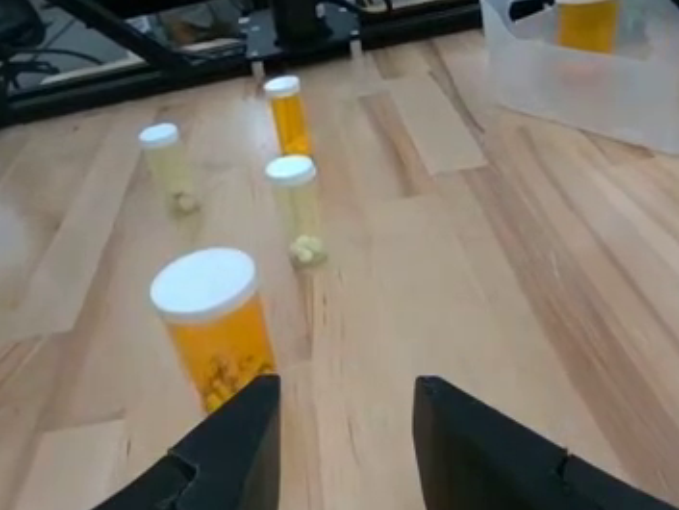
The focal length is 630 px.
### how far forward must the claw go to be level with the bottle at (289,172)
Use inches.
Approx. 9.5 in.

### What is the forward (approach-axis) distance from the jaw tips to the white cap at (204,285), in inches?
Approx. 5.7 in.

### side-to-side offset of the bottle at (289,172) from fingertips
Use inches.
Left by 0.6 in.

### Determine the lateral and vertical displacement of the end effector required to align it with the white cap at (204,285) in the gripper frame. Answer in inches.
Left by 1.9 in, down by 1.3 in.

